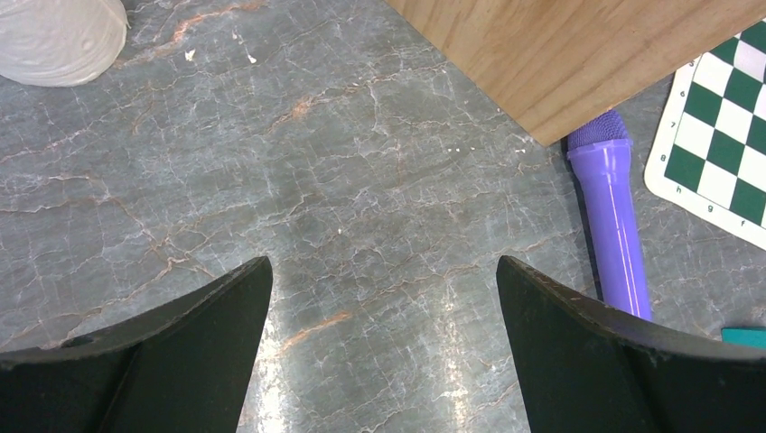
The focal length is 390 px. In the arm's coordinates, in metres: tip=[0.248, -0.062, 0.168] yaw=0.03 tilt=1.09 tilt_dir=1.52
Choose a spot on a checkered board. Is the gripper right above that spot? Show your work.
Checkered board: pixel (705, 164)
Going straight down, the gripper lands at: (355, 282)
Gap right in the picture ≈ 0.336 m
Gap up in the picture ≈ 0.112 m
Picture right, in the arm's axes = (cos(yaw), sin(yaw)) = (cos(0.03), sin(0.03)) = (1.000, 0.030)
Picture up, in the arm's axes = (-sin(yaw), cos(yaw)) = (-0.030, 1.000)
Move = gap right · picture right + gap up · picture up = 0.336 · (1.000, 0.030) + 0.112 · (-0.030, 1.000) = (0.333, 0.122) m
New position = tip + move = (0.248, -0.062) + (0.333, 0.122) = (0.581, 0.060) m
Distance to move = √(0.333² + 0.122²) = 0.355 m
Lined up (within 0.02 m)? 0.355 ≥ 0.02, so no
